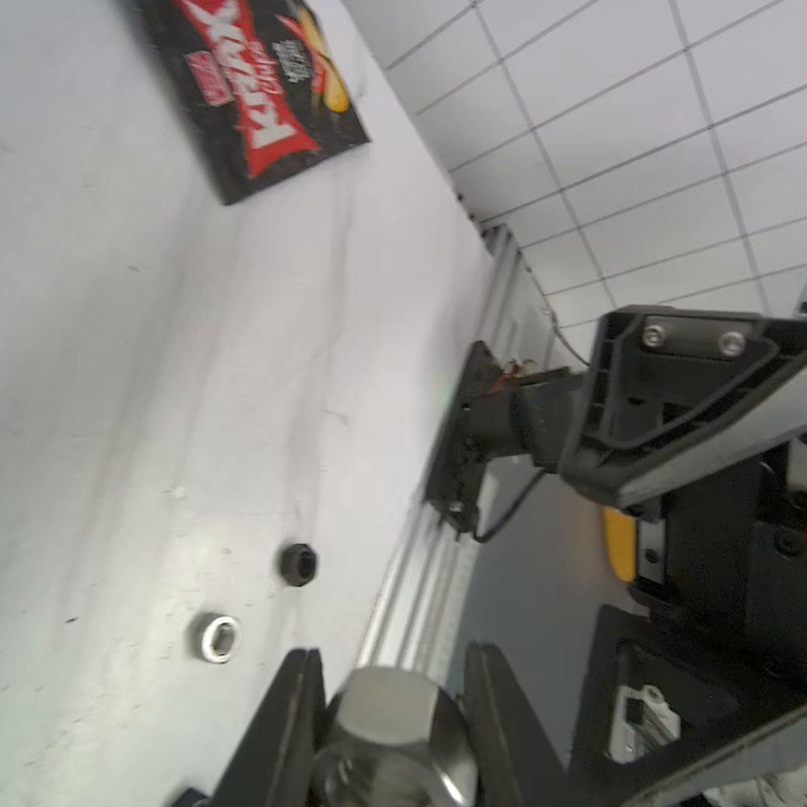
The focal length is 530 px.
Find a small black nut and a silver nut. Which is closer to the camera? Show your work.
Small black nut: at (296, 560), depth ≈ 35.2 cm
Silver nut: at (394, 763), depth ≈ 6.7 cm
Compare the depths: 6.7 < 35.2
Answer: silver nut
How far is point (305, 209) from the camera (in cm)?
42.8
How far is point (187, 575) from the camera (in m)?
0.31
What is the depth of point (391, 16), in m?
0.58
